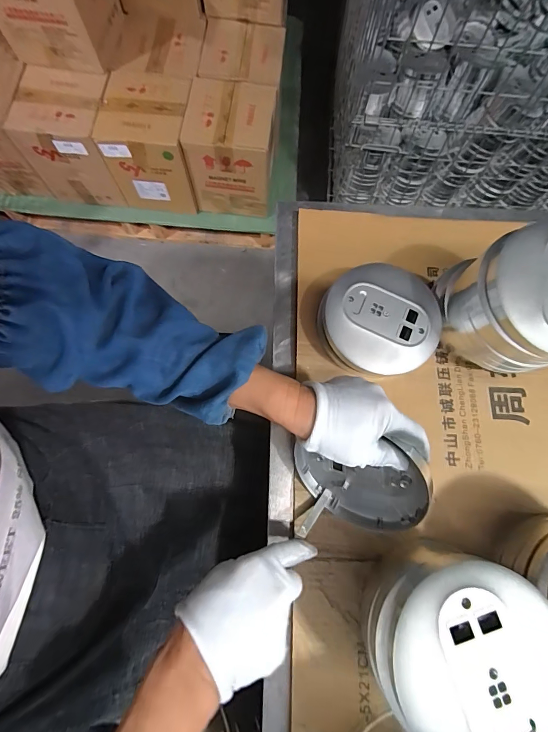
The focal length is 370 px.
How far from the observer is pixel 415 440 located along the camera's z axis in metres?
0.312

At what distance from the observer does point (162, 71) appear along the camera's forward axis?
94.3cm

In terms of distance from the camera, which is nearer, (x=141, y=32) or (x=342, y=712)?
(x=342, y=712)

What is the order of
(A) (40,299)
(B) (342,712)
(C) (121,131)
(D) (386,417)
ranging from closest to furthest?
(A) (40,299) → (D) (386,417) → (B) (342,712) → (C) (121,131)

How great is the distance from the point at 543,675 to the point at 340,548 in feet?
0.589

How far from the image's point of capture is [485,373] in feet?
1.439

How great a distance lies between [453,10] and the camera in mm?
930

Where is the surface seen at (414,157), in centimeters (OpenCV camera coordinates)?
(38.7, -57.3, 96.8)

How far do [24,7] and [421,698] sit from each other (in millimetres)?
1325

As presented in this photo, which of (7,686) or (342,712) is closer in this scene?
(7,686)

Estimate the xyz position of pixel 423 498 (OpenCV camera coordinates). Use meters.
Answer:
(0.141, 0.123, 0.348)

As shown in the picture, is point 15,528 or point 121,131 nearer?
point 15,528

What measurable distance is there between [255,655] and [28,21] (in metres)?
1.265

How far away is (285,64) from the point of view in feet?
3.985

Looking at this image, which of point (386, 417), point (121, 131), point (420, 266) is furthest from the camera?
point (121, 131)

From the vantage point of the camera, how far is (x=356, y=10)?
94.1cm

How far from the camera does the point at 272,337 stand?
0.464 m

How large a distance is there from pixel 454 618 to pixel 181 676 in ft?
0.651

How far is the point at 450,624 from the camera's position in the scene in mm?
274

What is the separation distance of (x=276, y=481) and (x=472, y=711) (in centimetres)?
23.4

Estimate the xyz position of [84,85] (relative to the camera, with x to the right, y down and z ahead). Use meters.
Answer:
(-0.493, -0.732, 0.931)

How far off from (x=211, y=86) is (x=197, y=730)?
1.201m

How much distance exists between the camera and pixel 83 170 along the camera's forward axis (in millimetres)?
1001
